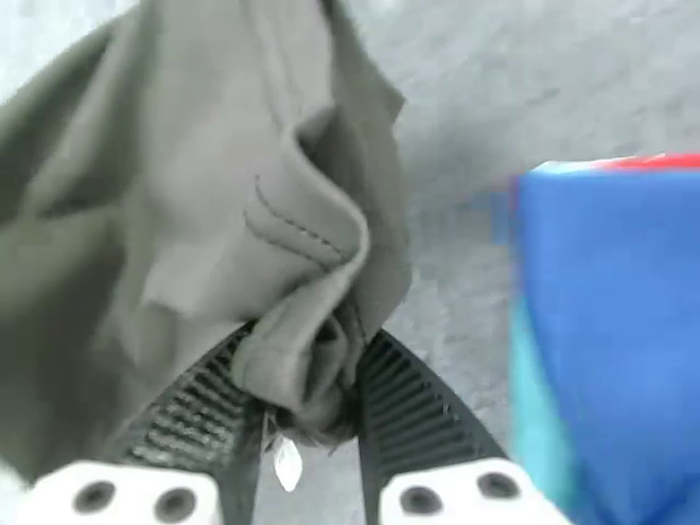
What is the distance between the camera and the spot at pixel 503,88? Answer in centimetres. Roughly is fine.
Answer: around 23cm
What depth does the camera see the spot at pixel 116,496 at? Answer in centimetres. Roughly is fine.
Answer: around 7cm
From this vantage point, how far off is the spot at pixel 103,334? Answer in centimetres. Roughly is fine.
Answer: around 16cm
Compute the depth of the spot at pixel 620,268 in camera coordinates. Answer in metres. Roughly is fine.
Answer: around 0.18m
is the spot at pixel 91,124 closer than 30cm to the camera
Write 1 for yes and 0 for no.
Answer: 1
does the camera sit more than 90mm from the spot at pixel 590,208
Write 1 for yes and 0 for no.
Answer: 1
